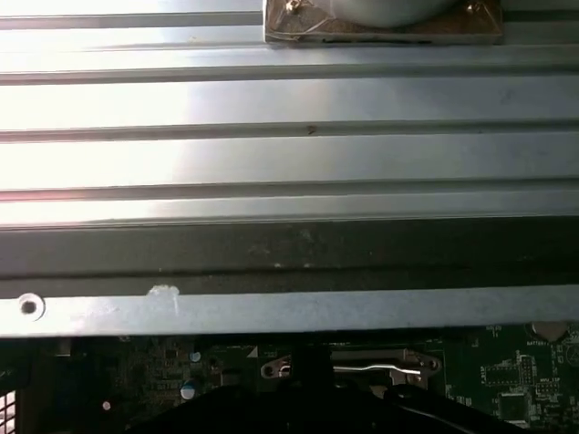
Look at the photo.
measured distance the spot at pixel (x=301, y=323) to the spot at pixel (x=295, y=321) (centimetres)	0.1
the silver lever at (x=377, y=367) / the spot at pixel (x=159, y=162) distance (centimetres)	18.6
